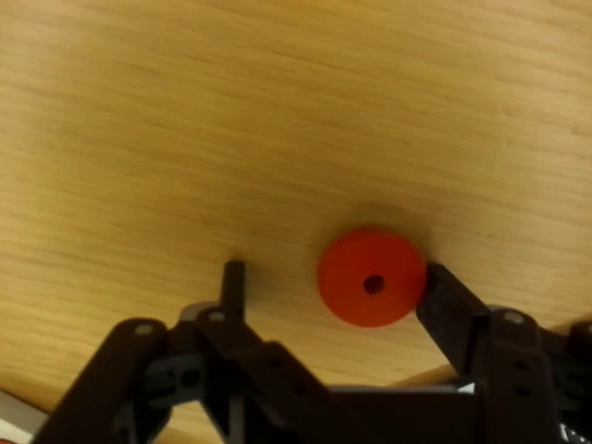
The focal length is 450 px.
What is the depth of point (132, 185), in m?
0.16
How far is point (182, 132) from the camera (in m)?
0.15
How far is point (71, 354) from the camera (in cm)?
17.8
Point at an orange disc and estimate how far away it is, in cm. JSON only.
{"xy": [373, 264], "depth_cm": 15.4}
